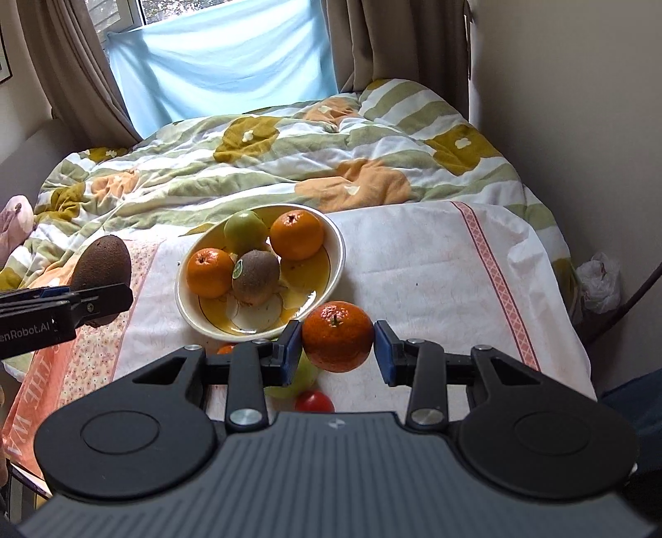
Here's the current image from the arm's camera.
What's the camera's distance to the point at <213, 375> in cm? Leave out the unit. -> 8.9
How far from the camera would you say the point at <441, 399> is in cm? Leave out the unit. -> 6.3
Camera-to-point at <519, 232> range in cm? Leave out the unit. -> 33.6
